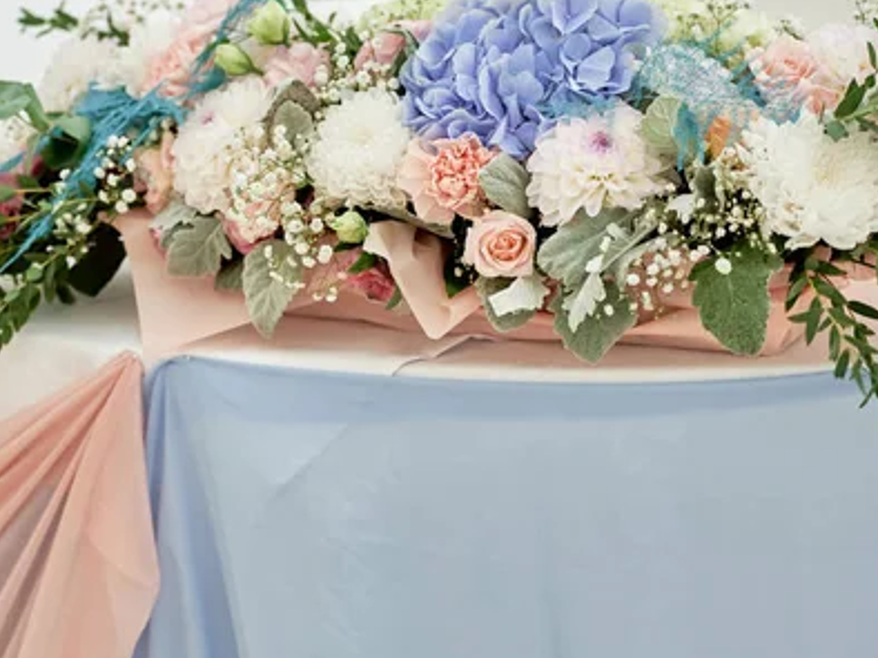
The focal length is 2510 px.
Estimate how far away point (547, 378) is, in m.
1.598
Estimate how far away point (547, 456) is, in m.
1.604
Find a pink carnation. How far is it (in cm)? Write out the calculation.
Position in the image: (444, 177)
Edge pixels: (415, 206), (482, 146)
Span in the image = √((482 − 415)² + (206 − 146)²) = 90 px
Physical span ≈ 5.7 cm
Depth = focal length × physical span ÷ span in the image = 2510 × 5.7 ÷ 90 = 159.0 cm
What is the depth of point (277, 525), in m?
1.660
